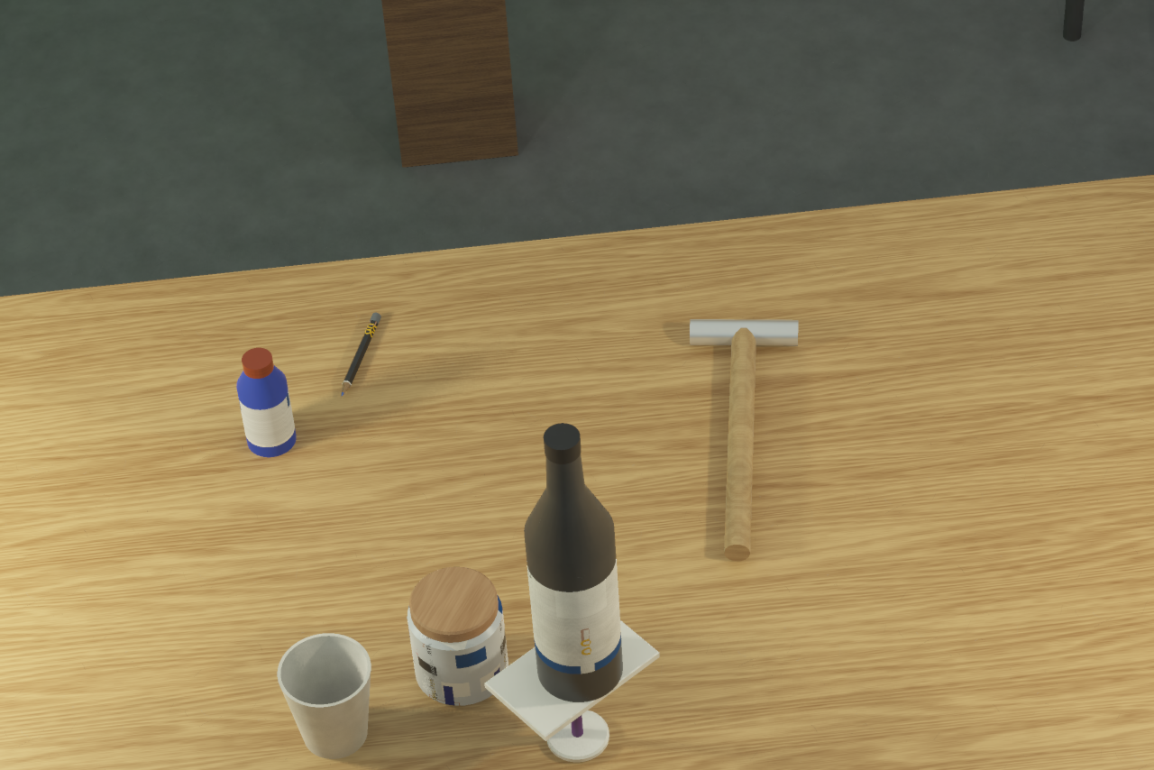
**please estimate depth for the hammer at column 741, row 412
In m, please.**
2.91 meters

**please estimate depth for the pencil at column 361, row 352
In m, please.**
3.02 meters

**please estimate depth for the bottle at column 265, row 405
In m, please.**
2.88 meters

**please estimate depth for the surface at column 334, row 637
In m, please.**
2.65 meters

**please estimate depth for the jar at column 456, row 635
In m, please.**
2.63 meters

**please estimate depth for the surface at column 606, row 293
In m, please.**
3.07 meters

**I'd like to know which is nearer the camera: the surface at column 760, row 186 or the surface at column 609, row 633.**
The surface at column 609, row 633

